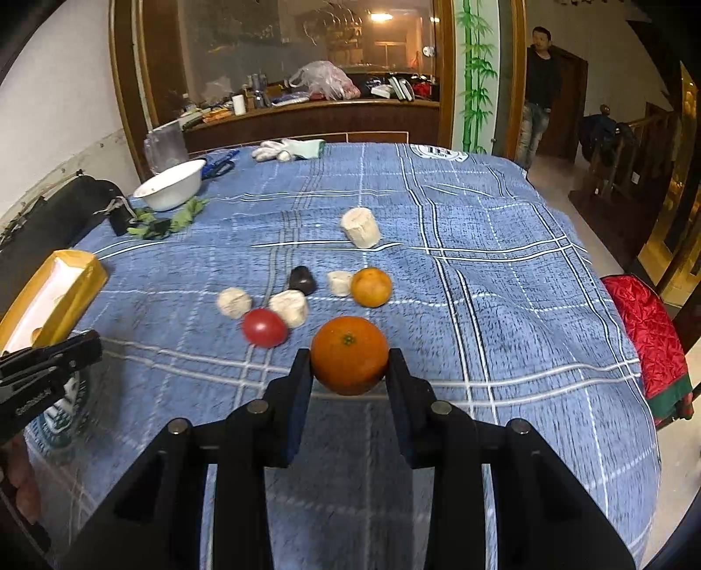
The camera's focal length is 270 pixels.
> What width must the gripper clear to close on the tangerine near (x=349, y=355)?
1.3 inches
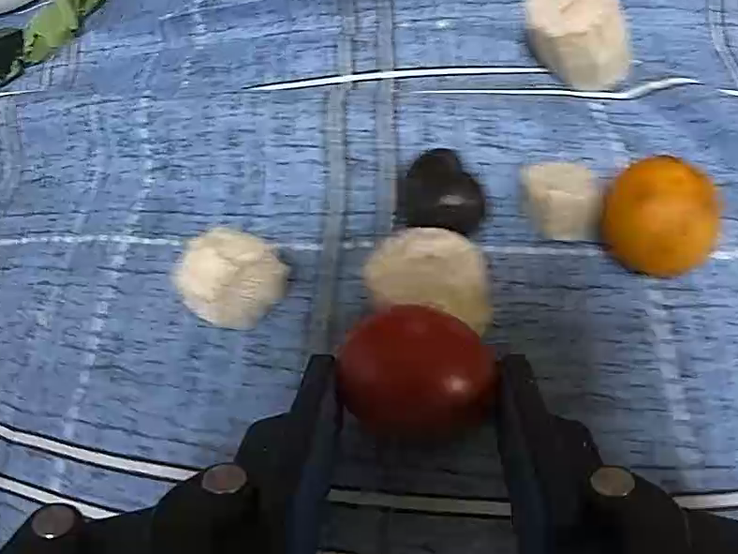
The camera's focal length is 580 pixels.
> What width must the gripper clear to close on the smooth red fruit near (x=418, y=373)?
1.2 inches
